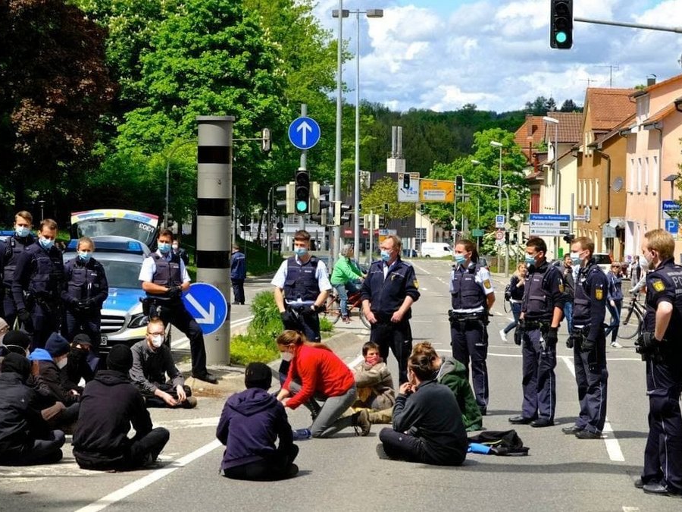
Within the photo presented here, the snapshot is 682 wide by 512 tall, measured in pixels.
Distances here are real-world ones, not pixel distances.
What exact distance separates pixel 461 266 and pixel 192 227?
61.0m

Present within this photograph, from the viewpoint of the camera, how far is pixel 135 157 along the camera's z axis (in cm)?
5936

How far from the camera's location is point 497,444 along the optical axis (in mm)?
11461

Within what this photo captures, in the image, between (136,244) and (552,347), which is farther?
(136,244)

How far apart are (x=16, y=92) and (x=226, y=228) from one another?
33.2 metres

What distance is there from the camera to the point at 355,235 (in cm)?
4578

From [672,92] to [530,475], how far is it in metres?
61.9

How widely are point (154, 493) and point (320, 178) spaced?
222 ft

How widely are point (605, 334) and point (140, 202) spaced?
1870 inches

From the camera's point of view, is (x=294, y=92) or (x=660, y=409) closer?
(x=660, y=409)

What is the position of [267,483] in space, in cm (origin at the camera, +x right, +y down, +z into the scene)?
(-56, 174, 986)

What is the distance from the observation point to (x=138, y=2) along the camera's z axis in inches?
2559

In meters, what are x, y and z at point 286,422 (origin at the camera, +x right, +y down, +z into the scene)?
(-0.43, 1.31, 10.18)

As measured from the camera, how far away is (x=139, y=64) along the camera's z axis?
210 ft

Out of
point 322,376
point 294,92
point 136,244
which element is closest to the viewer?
point 322,376

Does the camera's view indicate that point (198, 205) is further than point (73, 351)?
Yes

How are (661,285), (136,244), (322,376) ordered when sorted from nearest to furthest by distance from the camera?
(661,285)
(322,376)
(136,244)

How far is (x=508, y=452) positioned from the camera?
11.4 meters

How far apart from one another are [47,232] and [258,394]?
5744mm

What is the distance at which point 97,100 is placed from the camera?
50950 mm

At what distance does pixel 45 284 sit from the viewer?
49.5ft

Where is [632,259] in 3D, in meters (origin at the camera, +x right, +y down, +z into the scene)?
(14.09, 0.18, 62.39)

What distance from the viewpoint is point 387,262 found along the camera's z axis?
14.5m
